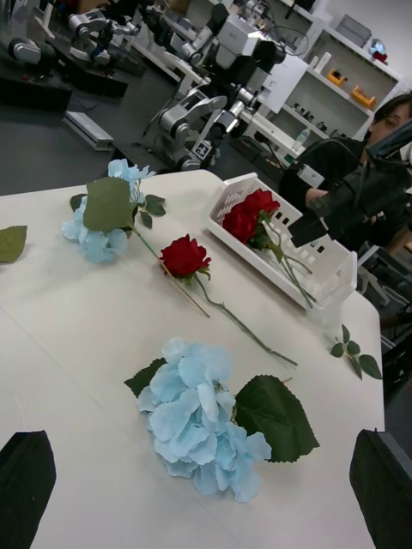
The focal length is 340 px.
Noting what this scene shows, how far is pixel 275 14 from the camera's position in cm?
500.1

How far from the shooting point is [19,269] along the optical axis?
1.408 feet

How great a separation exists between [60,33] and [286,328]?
17.121 feet

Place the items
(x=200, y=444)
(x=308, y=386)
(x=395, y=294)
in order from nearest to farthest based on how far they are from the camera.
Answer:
(x=200, y=444)
(x=308, y=386)
(x=395, y=294)

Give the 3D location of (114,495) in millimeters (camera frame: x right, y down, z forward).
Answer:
(-82, 202, 305)

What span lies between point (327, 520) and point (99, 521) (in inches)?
11.07

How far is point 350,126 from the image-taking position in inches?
199.34

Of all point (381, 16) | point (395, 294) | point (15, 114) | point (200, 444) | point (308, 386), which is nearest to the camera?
point (200, 444)

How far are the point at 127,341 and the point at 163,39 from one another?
2.069 metres

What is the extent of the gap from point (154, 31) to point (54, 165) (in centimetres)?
99.6

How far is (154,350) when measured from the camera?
0.454 meters

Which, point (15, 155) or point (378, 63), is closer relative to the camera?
point (15, 155)

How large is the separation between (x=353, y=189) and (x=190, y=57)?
6.891 ft

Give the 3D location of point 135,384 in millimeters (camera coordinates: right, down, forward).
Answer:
(-81, 130, 396)

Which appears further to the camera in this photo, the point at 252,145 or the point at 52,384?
the point at 252,145

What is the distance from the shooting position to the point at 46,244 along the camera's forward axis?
0.489 metres

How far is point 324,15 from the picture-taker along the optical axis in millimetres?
4724

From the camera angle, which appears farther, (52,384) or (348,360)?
(348,360)

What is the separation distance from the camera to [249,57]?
6.564 feet

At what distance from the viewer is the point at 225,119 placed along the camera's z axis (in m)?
2.088

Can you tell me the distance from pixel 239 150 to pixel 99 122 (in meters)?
2.410

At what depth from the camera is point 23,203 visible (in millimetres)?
525

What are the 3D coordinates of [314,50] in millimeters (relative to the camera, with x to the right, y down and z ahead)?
(1645, -3354, 4961)
